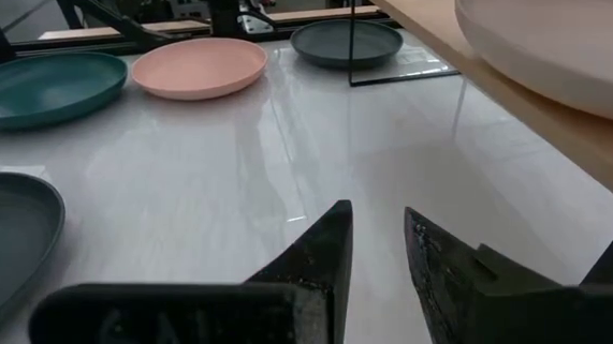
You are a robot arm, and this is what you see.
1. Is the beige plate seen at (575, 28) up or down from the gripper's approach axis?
up
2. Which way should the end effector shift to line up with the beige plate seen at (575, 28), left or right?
right
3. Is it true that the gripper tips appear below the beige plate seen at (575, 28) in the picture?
yes
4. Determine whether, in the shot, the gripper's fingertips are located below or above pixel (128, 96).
below
